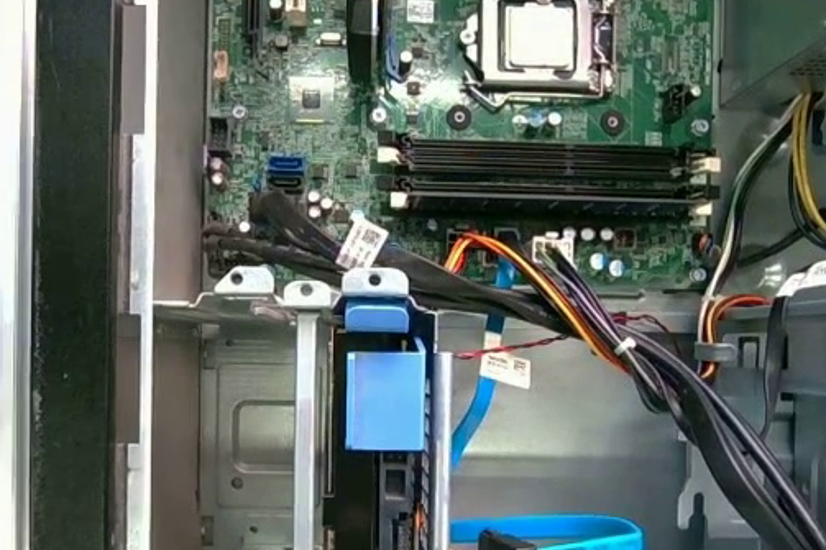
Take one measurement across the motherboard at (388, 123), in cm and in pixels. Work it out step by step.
Physical span ~ 23.9 cm
Edges: (209, 123), (711, 123)
Span in the image = 711 - 209 = 502 px
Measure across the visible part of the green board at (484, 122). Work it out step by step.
Physical span ~ 22.9 cm
Edges: (232, 122), (710, 122)
Span in the image = 710 - 232 = 478 px
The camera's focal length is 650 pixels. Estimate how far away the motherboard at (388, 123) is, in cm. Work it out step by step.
Depth = focal length * physical span / span in the image = 650 * 23.9 / 502 = 30.9 cm
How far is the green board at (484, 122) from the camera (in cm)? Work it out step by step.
Depth = focal length * physical span / span in the image = 650 * 22.9 / 478 = 31.1 cm
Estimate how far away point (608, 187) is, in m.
0.306
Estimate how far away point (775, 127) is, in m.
0.321
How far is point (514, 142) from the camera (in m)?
0.305
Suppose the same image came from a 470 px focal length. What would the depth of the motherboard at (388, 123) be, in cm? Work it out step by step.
Depth = focal length * physical span / span in the image = 470 * 23.9 / 502 = 22.4 cm
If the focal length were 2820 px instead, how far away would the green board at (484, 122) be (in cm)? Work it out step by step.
Depth = focal length * physical span / span in the image = 2820 * 22.9 / 478 = 135.1 cm
